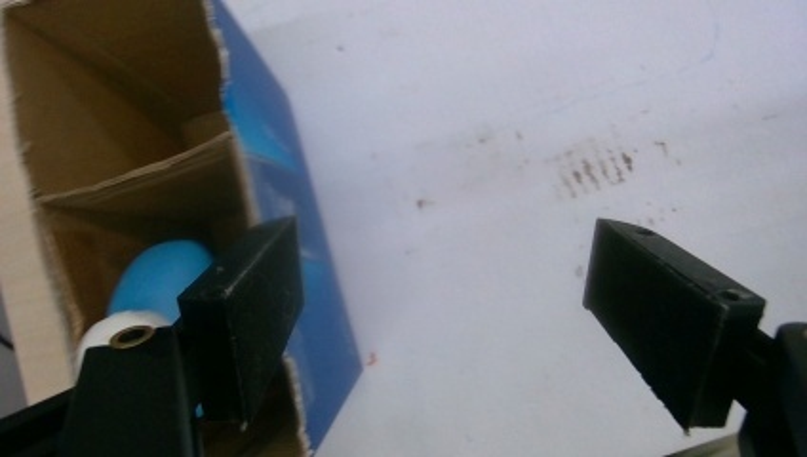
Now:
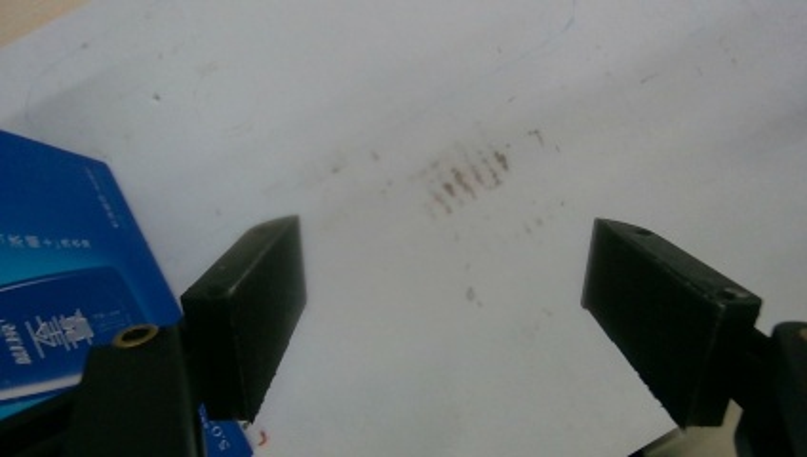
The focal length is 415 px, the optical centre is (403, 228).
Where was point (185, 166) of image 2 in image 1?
[353, 111]
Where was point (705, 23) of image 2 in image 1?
out of view
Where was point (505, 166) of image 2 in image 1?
[629, 167]
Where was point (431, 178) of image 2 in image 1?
[563, 164]
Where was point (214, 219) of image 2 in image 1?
[369, 161]
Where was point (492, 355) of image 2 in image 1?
[588, 328]
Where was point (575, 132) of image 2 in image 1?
[697, 150]
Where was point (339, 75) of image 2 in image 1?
[500, 61]
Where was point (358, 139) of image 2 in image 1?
[507, 119]
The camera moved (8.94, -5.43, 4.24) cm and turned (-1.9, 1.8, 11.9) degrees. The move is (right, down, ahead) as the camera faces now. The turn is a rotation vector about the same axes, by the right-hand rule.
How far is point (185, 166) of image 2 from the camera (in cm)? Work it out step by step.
Same point in image 1: (353, 111)
Lens distortion: small
With the camera's turn undone = (353, 111) rotated by (1.9, -1.8, -11.9) degrees = (314, 110)
Disparity in x = 314 - 185 = 129 px
Pixels from centre = 314 - 403 = -89 px
Depth = (focal length * move right - pixels from centre * move ahead) / disparity = (415 * 8.94 - (-89) * 4.24) / 129 = (3710.1 - (-377.36)) / 129 = 4087.46 / 129 = 31.7 cm
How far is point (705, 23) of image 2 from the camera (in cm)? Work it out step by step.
Same point in image 1: out of view, so can't triangulate
Estimated depth ≈ 31.7 cm
